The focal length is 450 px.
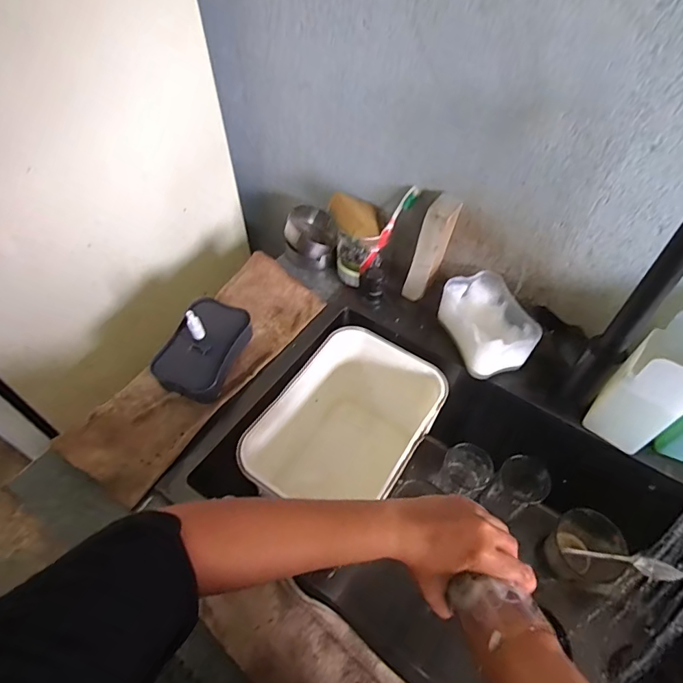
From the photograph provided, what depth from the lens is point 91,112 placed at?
1.926 feet

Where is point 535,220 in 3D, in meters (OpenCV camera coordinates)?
(0.254, -0.158, 0.583)

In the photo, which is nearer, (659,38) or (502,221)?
(659,38)

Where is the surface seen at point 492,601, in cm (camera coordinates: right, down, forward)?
(12.4, 21.3, 36.8)

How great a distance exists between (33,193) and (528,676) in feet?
2.30

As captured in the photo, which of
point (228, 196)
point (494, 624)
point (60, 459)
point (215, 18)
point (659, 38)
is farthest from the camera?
point (228, 196)

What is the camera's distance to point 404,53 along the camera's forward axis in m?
0.55

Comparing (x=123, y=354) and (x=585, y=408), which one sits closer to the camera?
(x=585, y=408)

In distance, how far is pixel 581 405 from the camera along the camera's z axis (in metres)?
0.60

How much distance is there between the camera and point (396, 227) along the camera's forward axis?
28.44 inches

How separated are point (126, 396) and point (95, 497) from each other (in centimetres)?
13.5

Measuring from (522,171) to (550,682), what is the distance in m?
0.51

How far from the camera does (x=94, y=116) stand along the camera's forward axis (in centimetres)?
59.1

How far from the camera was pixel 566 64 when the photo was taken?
45.6 cm

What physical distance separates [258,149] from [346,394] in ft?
1.58

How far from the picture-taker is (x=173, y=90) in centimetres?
66.9

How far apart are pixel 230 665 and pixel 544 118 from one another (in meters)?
0.66

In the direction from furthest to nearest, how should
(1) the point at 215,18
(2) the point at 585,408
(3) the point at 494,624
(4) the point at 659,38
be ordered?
1. (1) the point at 215,18
2. (2) the point at 585,408
3. (4) the point at 659,38
4. (3) the point at 494,624

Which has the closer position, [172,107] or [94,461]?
[94,461]

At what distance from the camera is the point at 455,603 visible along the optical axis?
0.39 meters

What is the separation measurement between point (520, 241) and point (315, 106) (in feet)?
1.19

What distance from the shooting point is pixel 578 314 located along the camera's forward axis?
0.63 m

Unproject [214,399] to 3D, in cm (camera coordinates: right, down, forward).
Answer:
(-17.0, 7.7, 59.7)
